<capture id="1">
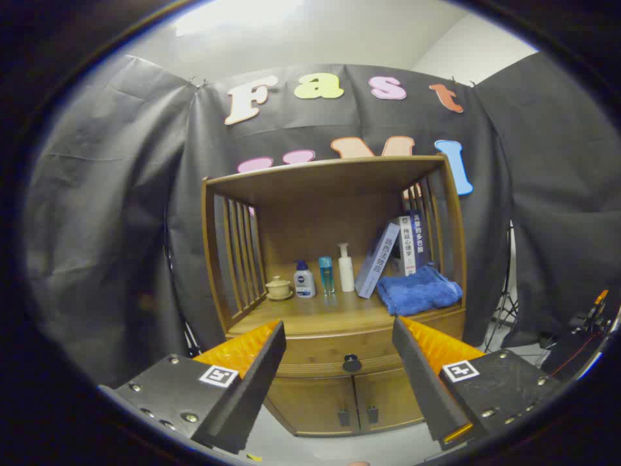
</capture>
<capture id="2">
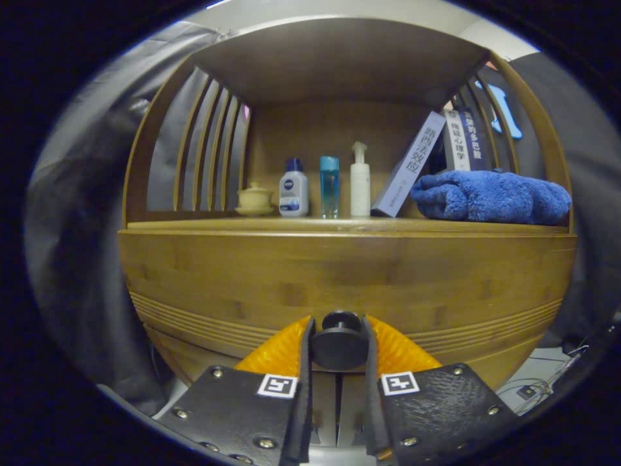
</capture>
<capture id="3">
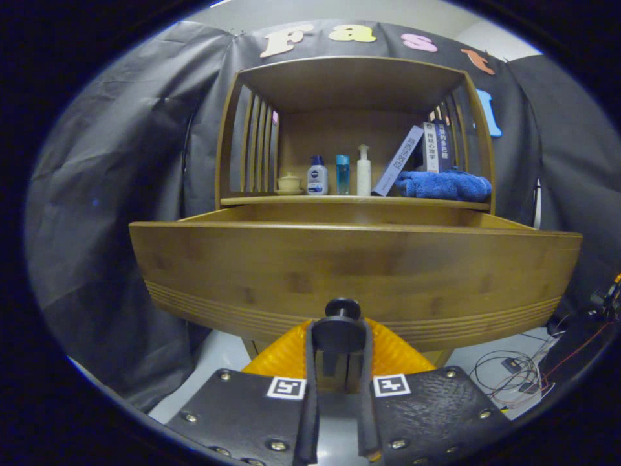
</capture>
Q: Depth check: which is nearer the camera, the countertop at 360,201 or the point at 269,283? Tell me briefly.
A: The nearer one is the point at 269,283.
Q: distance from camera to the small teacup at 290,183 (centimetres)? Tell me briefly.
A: The camera is 61.7 cm from the small teacup at 290,183.
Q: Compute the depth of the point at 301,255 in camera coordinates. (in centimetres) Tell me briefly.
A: Roughly 15.5 cm.
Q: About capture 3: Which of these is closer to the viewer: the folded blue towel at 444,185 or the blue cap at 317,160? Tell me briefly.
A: The folded blue towel is the nearer one.
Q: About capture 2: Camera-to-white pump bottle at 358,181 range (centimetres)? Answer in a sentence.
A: The camera is 42.6 cm from the white pump bottle at 358,181.
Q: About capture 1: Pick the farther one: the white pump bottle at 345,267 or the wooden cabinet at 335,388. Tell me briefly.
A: The white pump bottle lies farther out.
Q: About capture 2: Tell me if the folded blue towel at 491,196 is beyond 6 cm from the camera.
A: Yes.
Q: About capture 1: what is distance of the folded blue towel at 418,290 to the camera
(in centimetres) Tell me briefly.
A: I'd estimate 39.4 cm.
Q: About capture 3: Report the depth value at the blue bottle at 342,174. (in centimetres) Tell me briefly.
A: About 60.4 cm from the camera.
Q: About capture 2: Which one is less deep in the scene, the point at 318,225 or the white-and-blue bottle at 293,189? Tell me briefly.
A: The point at 318,225 is closest.
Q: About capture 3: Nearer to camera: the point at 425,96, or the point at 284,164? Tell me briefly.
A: The point at 425,96 is closer to the camera.
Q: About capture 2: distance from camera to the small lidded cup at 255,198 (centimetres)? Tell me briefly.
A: The depth is 42.7 cm.
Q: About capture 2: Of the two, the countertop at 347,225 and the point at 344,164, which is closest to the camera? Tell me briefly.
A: Closer: the countertop at 347,225
